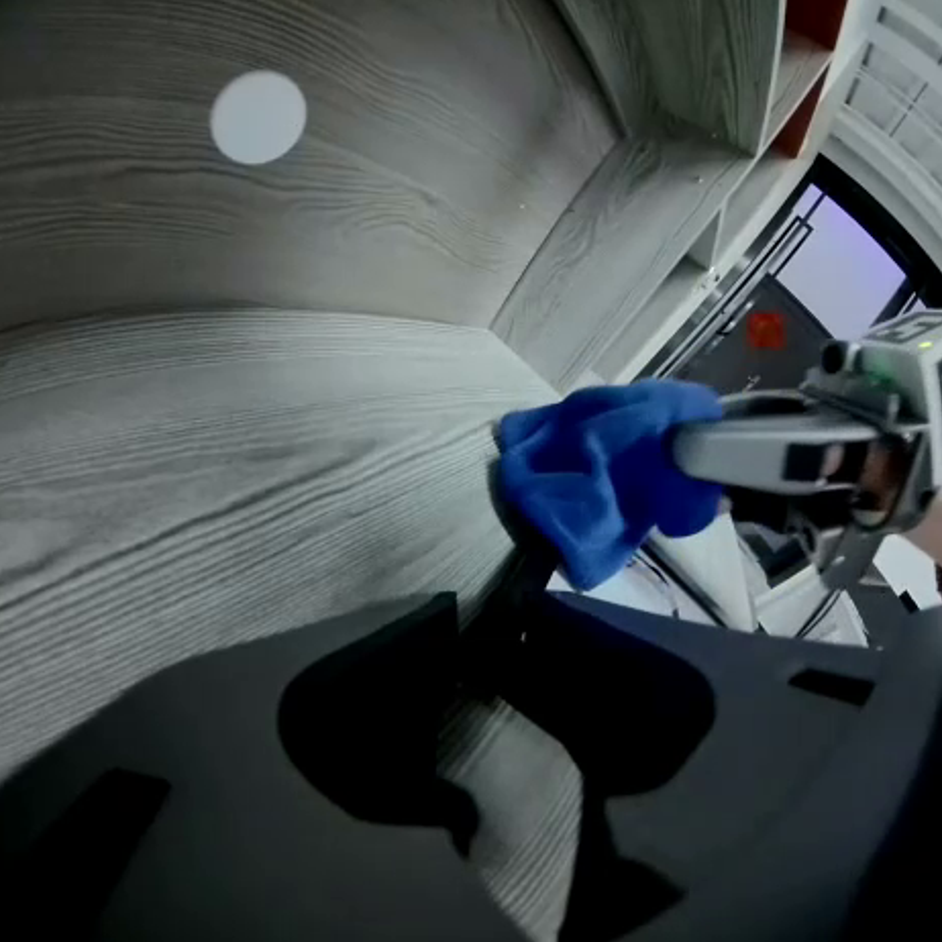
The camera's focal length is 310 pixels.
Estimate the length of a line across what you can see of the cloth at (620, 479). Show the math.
True size ≈ 9.4 cm
Edge pixels: (590, 387), (641, 542)
Apparent size = √((641 - 590)² + (542 - 387)²) = 163 px
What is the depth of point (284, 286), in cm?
16.9
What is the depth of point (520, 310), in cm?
35.1
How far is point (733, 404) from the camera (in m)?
0.159
